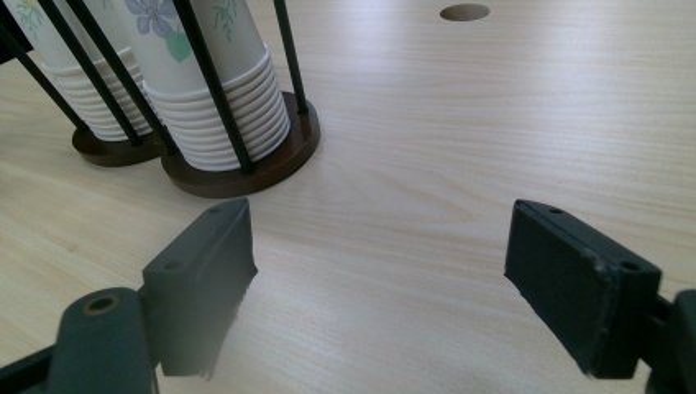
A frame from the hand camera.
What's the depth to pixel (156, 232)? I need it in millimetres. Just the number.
203
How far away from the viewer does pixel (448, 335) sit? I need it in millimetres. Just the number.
139
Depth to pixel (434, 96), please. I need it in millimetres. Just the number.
262
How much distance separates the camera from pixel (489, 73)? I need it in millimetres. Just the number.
274
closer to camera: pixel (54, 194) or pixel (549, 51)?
pixel (54, 194)
